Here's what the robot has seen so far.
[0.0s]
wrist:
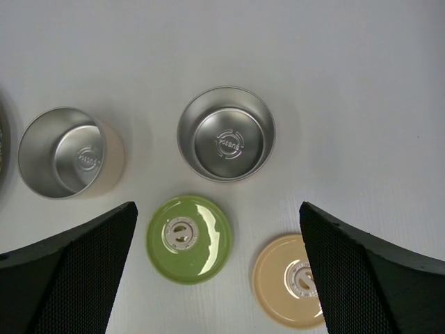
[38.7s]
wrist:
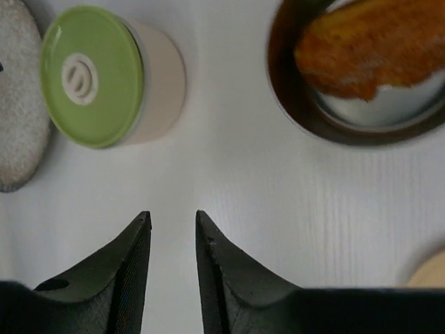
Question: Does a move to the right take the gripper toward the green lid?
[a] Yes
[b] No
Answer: [b] No

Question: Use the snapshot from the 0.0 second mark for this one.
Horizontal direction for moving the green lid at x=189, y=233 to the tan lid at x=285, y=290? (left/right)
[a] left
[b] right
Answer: [b] right

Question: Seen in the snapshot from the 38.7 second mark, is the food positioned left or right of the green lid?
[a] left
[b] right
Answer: [b] right

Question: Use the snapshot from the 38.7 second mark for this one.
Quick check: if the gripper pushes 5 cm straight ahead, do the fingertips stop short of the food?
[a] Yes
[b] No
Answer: [a] Yes

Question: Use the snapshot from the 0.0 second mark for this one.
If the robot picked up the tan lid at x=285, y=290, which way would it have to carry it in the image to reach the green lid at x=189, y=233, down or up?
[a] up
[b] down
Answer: [a] up

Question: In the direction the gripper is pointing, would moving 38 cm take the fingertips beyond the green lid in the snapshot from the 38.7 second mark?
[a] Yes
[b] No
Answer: [a] Yes

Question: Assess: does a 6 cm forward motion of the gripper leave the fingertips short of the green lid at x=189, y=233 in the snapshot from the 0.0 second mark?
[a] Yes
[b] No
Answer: [a] Yes

